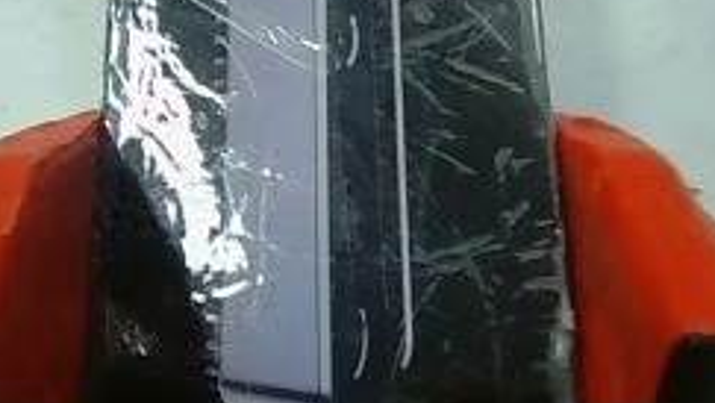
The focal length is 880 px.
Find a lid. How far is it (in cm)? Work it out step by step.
Location: (322, 45)
Edges: (110, 53), (536, 30)
Apparent size = sqrt((536 - 110)^2 + (53 - 30)^2) = 427 px
Real size: about 5.6 cm
Distance = focal length * real size / apparent size = 880 * 5.6 / 427 = 11.5 cm
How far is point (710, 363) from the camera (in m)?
0.078
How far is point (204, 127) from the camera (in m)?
0.114
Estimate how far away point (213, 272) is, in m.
0.107
